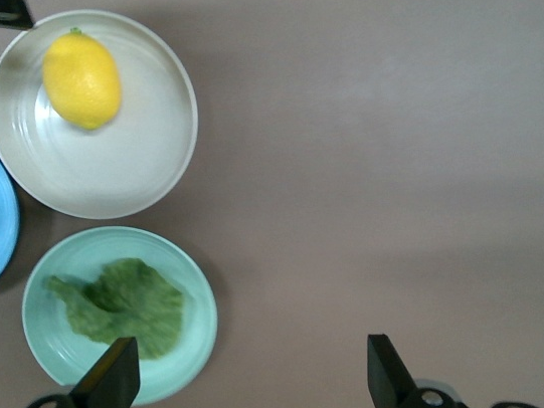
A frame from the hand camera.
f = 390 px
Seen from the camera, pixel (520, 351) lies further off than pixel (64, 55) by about 10.8 cm.
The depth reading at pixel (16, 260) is 42.1 cm.
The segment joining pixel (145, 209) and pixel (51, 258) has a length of 10.3 cm.
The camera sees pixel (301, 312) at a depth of 44.0 cm.
